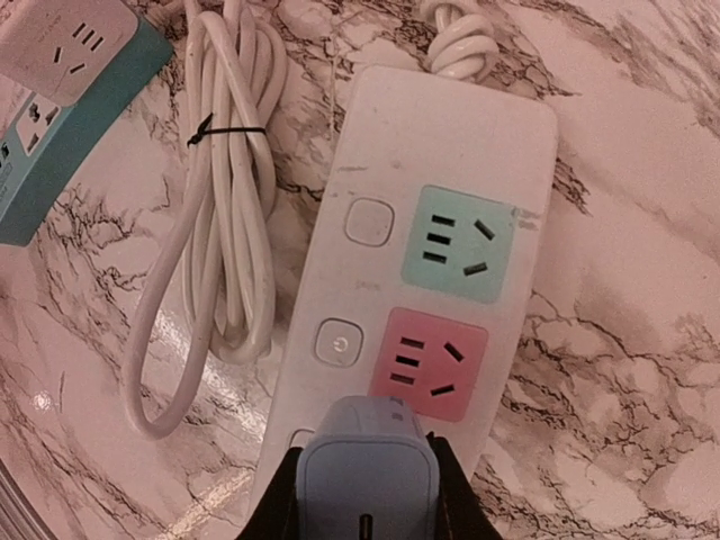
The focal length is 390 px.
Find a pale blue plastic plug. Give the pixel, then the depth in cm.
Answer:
(366, 470), 7.0 cm

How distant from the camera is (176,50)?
7.01 inches

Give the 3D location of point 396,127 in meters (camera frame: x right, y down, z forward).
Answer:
(0.016, -0.048, 0.128)

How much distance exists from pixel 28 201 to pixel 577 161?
0.938 ft

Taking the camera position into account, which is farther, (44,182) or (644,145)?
(44,182)

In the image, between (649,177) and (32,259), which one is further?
(32,259)

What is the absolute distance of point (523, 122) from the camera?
12.3 centimetres

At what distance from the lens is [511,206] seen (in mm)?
122

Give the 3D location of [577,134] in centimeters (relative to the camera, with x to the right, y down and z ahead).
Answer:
(10.3, -6.1, 14.9)

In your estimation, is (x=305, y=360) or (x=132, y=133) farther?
(x=132, y=133)

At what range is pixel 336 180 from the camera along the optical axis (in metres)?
0.130

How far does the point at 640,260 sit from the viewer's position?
14.3 cm

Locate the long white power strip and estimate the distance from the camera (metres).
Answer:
(450, 135), 0.126 metres

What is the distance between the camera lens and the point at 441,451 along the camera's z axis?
8.4 cm

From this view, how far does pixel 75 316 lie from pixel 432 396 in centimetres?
18.9

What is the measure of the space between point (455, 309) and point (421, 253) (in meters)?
0.022

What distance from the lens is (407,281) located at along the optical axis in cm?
12.6

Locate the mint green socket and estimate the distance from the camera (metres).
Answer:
(461, 242), 0.124 metres

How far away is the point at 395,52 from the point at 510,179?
3.44 inches

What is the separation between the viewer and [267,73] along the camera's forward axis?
0.534 feet

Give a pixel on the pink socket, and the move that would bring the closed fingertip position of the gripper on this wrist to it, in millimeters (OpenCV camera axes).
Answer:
(431, 366), offset (26, -19, 30)
